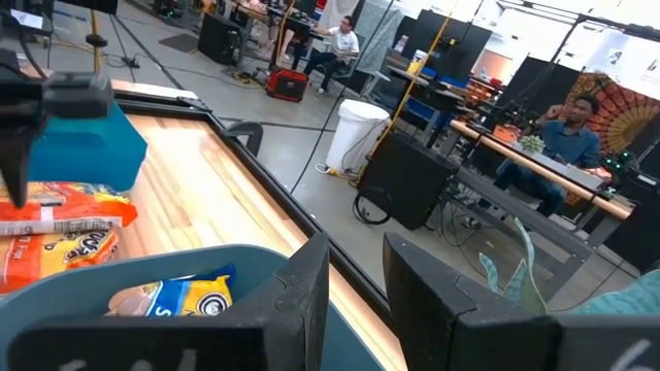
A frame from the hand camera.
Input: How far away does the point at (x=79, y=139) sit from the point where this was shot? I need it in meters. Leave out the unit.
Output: 0.506
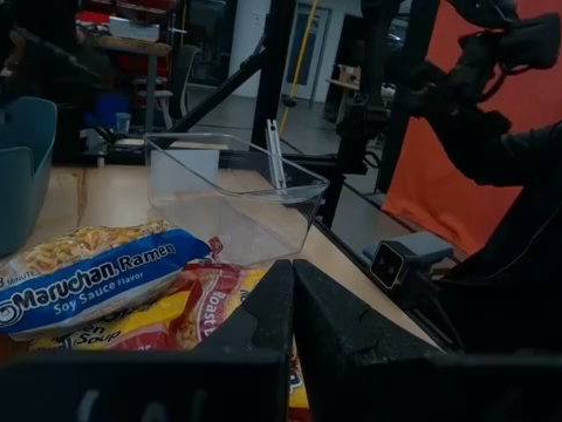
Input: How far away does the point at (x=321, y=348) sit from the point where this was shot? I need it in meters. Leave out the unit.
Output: 0.076
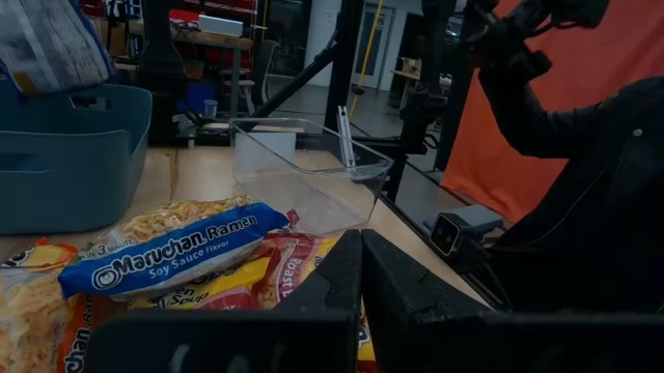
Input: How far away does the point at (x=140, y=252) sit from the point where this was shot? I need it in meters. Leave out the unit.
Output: 0.206
